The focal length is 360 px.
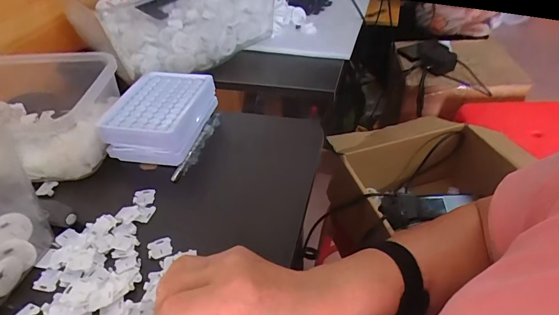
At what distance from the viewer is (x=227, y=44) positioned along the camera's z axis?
1.872 feet

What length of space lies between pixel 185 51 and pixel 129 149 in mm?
209

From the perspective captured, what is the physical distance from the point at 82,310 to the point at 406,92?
3.525ft

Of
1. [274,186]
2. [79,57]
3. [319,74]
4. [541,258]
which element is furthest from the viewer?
[319,74]

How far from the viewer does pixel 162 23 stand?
0.55 meters

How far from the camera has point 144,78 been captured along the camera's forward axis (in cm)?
49.4

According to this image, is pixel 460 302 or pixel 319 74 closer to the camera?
pixel 460 302

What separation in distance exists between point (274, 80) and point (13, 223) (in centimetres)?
51.2

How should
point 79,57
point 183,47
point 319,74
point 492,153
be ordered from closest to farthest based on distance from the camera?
point 79,57 → point 183,47 → point 319,74 → point 492,153

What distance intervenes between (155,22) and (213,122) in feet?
0.68

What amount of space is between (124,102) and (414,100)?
99.1 centimetres

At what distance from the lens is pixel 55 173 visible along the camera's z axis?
0.41 meters

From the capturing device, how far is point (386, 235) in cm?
56.3

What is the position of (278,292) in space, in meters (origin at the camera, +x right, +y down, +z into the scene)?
(-0.001, 0.091, 0.244)

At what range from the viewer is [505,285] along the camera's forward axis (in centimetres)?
22.7

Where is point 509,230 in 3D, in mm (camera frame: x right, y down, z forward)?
(191, 61, 301)

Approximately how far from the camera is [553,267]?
20.3 centimetres

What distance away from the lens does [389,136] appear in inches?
29.41

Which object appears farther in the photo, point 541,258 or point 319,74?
point 319,74

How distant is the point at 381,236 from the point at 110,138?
1.345ft

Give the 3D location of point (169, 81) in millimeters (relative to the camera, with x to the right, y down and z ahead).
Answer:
(-148, -102, 489)

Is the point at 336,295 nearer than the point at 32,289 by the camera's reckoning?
Yes

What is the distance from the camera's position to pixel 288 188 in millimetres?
662
